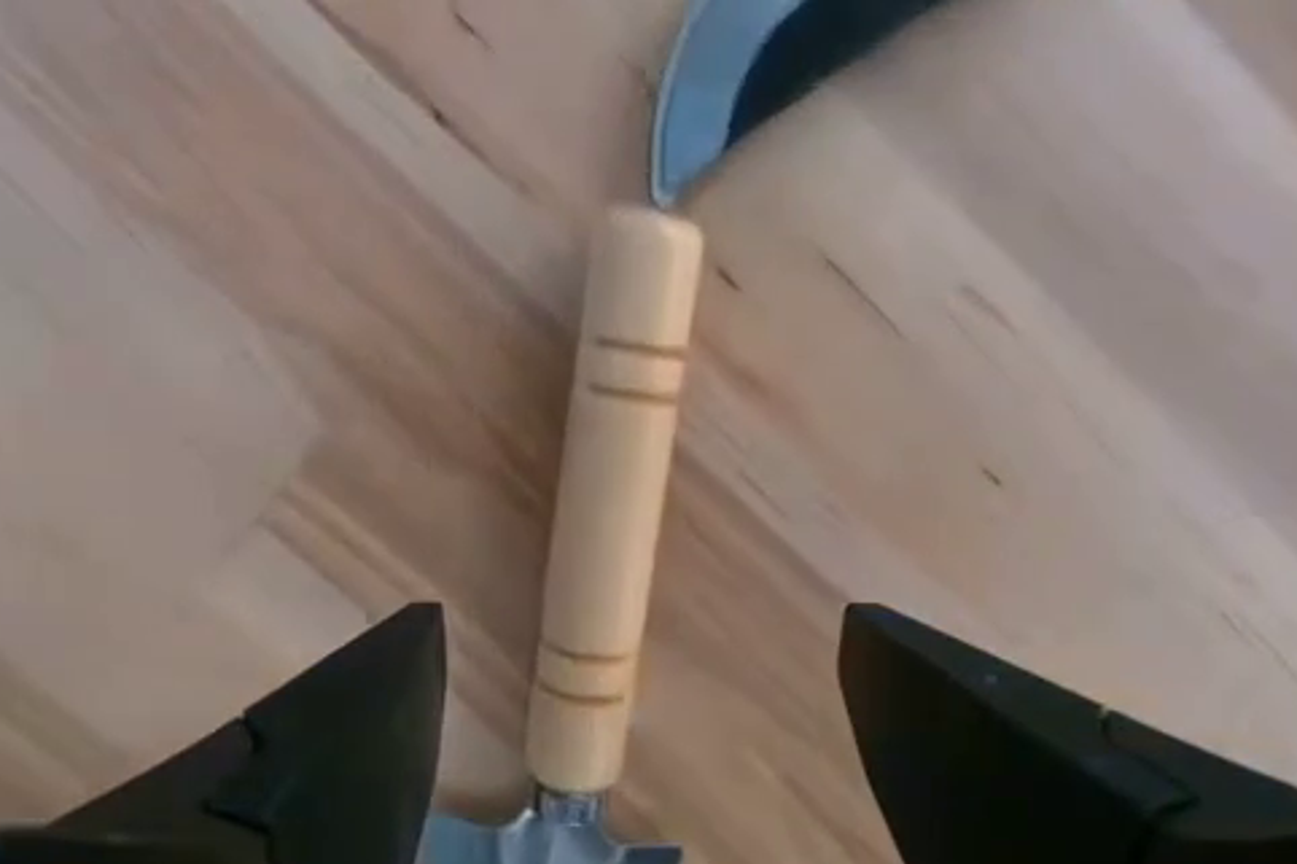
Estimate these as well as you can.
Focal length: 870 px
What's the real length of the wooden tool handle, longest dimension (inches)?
4
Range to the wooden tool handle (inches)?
5
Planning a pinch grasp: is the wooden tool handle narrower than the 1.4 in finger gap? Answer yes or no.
yes
